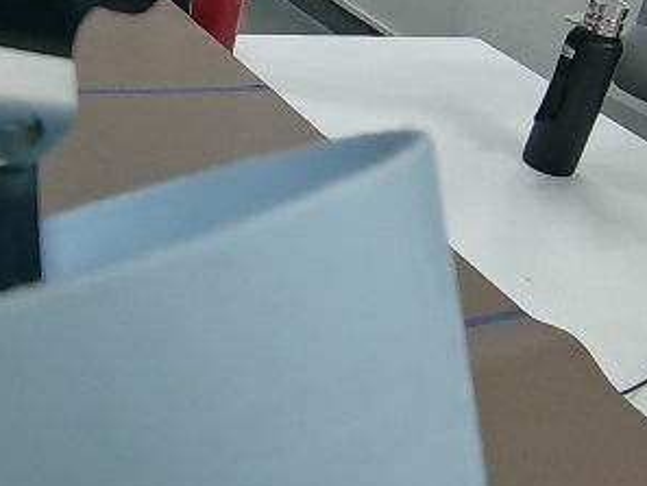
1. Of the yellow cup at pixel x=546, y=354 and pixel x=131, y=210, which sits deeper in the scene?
not in this picture
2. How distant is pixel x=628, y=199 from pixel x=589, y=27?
0.230 m
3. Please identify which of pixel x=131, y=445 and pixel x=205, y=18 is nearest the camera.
pixel x=131, y=445
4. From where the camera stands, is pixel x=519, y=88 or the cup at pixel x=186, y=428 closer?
the cup at pixel x=186, y=428
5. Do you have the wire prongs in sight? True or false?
false
